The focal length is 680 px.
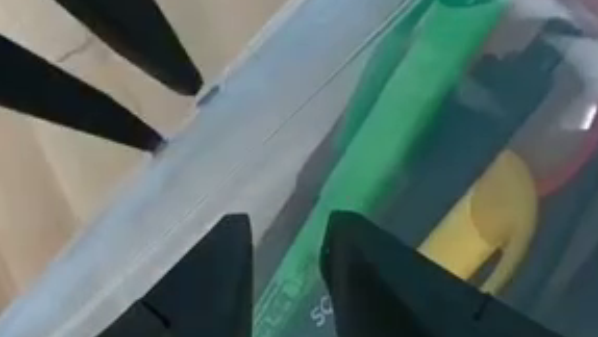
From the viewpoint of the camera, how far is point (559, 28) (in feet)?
0.444

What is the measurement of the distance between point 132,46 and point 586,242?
9.5 cm

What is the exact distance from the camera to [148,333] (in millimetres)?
67

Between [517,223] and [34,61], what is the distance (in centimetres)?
9.8

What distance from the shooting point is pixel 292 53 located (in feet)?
0.513

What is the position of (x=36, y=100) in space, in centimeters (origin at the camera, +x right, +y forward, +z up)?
(-4.5, 11.3, 1.2)

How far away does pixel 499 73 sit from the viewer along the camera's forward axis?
0.141 metres

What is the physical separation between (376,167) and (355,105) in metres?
0.015

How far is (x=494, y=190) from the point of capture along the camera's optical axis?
143mm

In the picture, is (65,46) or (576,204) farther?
(65,46)

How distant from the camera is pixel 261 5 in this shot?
156mm

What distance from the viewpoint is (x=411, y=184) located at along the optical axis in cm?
15.1

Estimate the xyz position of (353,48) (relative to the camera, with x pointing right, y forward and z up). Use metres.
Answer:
(0.012, 0.152, 0.027)

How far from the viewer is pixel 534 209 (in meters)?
0.140

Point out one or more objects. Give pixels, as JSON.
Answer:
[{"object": "narrow slit", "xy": [280, 240]}]
